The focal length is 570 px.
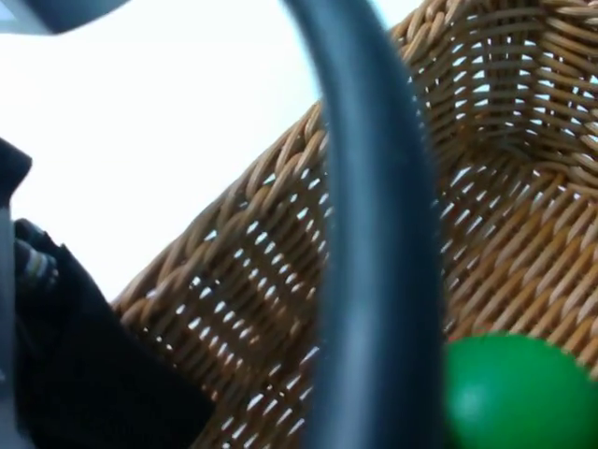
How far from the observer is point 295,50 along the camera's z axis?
339 mm

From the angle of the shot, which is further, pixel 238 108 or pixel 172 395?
pixel 238 108

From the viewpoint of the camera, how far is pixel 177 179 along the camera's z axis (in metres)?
0.31

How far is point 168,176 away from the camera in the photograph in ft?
1.01

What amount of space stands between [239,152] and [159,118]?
53 mm

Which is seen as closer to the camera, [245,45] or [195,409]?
[195,409]

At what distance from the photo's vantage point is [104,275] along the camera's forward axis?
0.29 meters

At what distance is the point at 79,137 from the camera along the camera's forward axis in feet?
1.06

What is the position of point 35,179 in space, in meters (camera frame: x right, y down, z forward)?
(-0.144, -0.034, 0.314)

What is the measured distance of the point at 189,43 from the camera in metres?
0.35

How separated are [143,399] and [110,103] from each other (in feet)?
0.74

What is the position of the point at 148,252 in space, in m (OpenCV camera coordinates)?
(-0.076, 0.006, 0.289)

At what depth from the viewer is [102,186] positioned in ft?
1.01

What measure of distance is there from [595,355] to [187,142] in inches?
8.87

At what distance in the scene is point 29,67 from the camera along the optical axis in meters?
0.35

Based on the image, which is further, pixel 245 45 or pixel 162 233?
pixel 245 45

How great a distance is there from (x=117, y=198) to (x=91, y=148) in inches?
1.50
